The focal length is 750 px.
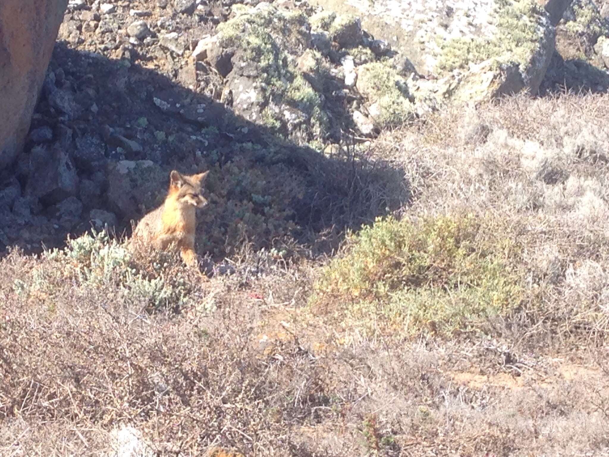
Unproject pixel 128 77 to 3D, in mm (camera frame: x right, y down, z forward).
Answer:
(-2391, -2055, 10250)

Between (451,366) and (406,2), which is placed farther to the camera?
(406,2)

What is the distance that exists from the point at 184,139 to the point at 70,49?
2.30 metres

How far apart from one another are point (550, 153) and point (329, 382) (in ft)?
18.8

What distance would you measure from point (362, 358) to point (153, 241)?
2929mm

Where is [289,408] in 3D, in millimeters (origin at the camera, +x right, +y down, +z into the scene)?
(-97, 1163, 4863)

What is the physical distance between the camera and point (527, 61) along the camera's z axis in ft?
40.6

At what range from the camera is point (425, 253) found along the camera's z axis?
7117 millimetres

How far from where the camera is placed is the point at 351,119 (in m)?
11.3

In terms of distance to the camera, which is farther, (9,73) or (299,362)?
(9,73)

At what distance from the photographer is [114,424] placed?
4383 mm

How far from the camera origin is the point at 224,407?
430 cm

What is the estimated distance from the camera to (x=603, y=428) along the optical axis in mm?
4551

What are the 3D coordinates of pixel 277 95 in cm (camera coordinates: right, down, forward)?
(-38, -188, 1063)

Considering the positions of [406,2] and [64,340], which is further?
[406,2]

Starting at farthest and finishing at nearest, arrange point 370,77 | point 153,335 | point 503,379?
point 370,77 → point 503,379 → point 153,335

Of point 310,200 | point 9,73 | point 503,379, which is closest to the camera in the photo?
point 503,379

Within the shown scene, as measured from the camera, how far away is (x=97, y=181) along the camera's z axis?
8.57m

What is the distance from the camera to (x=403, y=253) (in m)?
7.13

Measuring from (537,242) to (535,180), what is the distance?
192 centimetres

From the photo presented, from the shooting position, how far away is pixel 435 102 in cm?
1177

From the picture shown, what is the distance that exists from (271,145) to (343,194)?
132 centimetres

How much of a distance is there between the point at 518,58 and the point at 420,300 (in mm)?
7103
